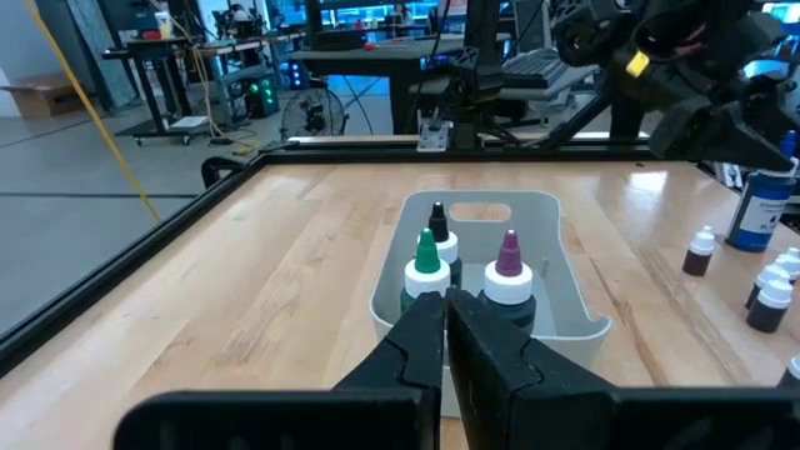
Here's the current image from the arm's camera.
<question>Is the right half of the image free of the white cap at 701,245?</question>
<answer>no</answer>
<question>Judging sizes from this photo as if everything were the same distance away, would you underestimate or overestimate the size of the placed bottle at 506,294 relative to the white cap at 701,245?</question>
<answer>overestimate</answer>
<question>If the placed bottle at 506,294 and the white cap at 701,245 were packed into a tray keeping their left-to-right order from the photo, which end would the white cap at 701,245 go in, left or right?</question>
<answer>right</answer>
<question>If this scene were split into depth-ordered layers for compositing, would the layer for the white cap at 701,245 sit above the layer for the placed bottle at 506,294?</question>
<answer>no</answer>
